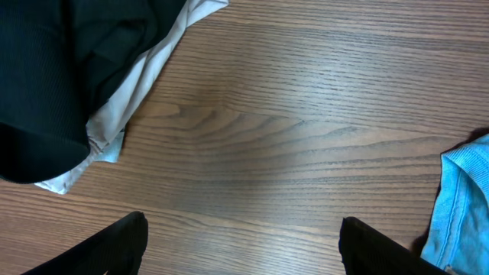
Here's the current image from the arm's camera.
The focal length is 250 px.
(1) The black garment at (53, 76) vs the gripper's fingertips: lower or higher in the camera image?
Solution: The black garment at (53, 76) is higher in the camera image.
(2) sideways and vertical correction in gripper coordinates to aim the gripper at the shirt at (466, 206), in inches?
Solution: To center the shirt at (466, 206) on the tool axis, the gripper moves 9.0 in to the right and 4.1 in down.
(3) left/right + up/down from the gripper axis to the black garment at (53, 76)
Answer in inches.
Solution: It's 4.3 in to the left and 1.6 in up.
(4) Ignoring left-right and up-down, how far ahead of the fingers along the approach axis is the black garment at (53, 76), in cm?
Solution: Around 7.1 cm to go.
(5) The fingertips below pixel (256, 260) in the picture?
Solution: No.
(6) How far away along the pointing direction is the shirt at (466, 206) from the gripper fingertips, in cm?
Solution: About 12.7 cm, forward only.
